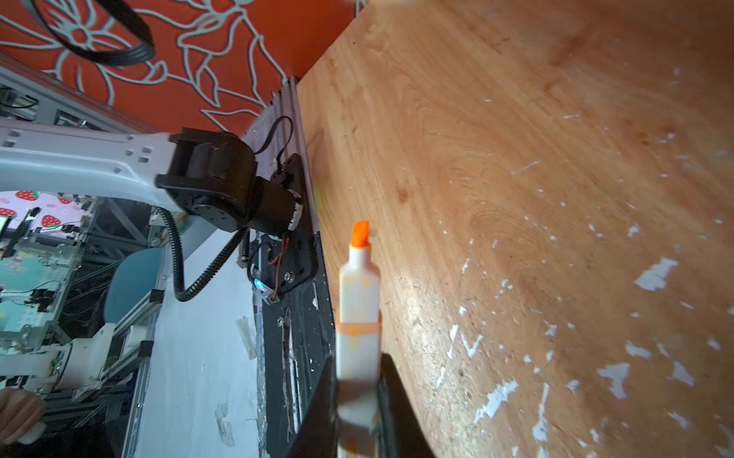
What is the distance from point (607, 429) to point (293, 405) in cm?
25.1

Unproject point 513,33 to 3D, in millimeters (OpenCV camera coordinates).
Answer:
(144, -164, 238)

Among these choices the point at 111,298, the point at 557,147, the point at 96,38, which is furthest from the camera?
the point at 111,298

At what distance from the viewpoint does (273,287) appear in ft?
1.107

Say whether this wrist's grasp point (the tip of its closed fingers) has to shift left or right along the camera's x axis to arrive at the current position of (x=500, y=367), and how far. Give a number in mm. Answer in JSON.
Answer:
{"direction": "right", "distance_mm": 94}

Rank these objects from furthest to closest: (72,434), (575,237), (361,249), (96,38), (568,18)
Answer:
(72,434)
(96,38)
(568,18)
(575,237)
(361,249)

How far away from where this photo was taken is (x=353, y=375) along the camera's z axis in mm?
72

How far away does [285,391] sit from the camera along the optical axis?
10.78 inches

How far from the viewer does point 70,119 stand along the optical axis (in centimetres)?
50.4

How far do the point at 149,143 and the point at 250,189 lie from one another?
0.098 meters

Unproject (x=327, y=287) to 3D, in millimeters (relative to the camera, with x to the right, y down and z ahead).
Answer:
(-36, 70, 292)

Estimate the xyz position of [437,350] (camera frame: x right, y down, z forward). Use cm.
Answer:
(6.0, 9.2, 19.6)

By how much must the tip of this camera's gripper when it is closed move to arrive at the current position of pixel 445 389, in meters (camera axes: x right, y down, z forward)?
(0.063, 0.063, 0.090)

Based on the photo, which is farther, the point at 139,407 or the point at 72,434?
the point at 72,434

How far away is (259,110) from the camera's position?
57.0 cm

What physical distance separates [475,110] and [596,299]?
16.8 cm

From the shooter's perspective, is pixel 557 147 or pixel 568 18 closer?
pixel 557 147

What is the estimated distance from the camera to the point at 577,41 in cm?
20.0

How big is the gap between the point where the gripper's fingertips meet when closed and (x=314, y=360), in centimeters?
20.1

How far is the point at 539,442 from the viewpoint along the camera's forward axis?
5.77 inches

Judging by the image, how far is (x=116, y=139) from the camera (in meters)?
0.245

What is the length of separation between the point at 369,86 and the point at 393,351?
30.7 centimetres

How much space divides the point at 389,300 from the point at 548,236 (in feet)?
0.431

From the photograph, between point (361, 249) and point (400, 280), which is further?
point (400, 280)

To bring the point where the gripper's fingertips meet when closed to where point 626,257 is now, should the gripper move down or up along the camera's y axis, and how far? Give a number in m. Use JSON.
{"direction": "up", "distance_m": 0.031}

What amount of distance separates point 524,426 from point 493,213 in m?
0.130

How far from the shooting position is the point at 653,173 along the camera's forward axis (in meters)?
0.152
